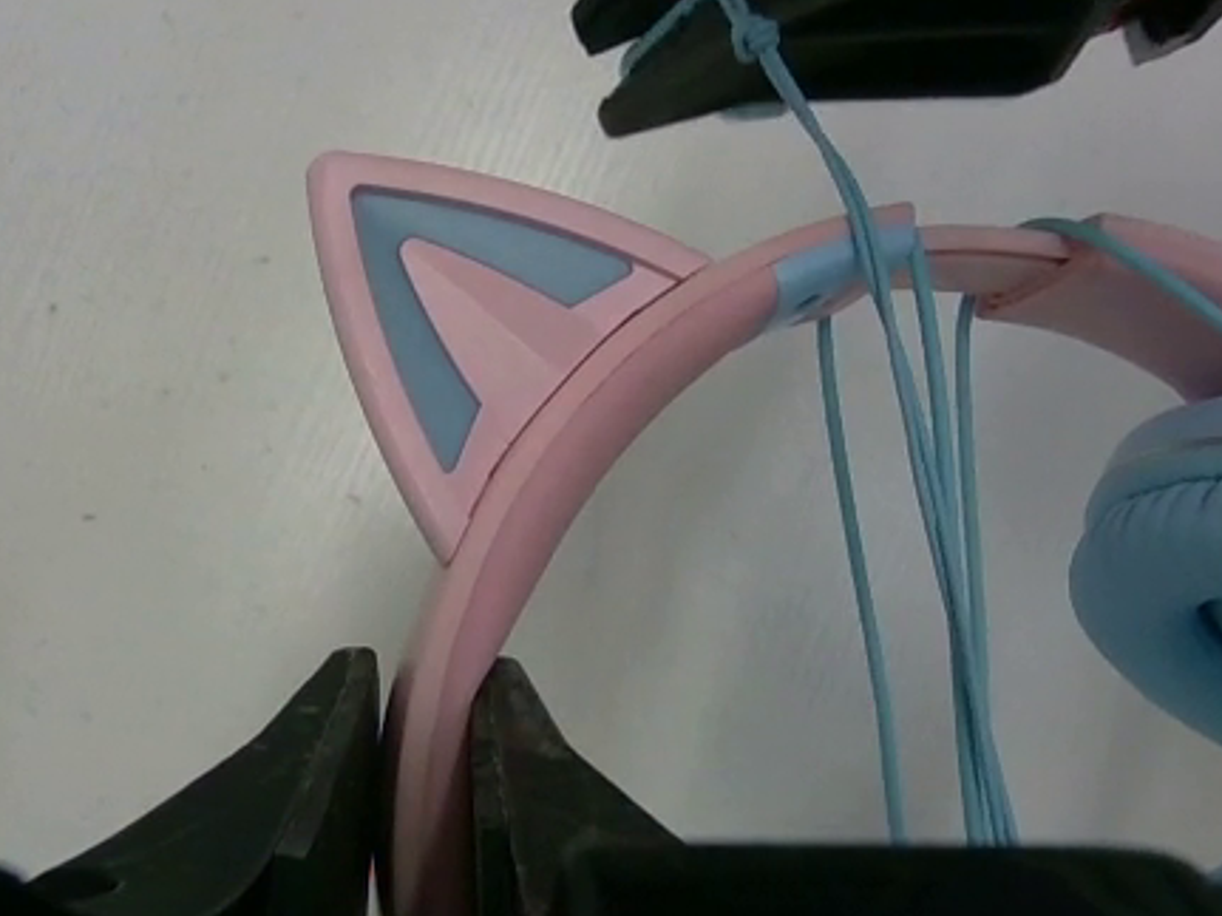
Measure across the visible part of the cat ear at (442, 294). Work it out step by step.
Actual size ≈ 3.9 cm
Endpoints: (309, 178), (553, 391)
Size in the image = √((553 - 309)² + (391 - 178)²) = 324 px
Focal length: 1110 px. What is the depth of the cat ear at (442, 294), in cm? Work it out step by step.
Depth = focal length · actual size / size in the image = 1110 · 3.9 / 324 = 13.4 cm
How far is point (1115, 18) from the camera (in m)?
0.18
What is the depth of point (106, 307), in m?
0.38
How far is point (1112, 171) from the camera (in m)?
0.41
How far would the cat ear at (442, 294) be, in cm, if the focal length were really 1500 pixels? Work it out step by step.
Depth = focal length · actual size / size in the image = 1500 · 3.9 / 324 = 18.1 cm
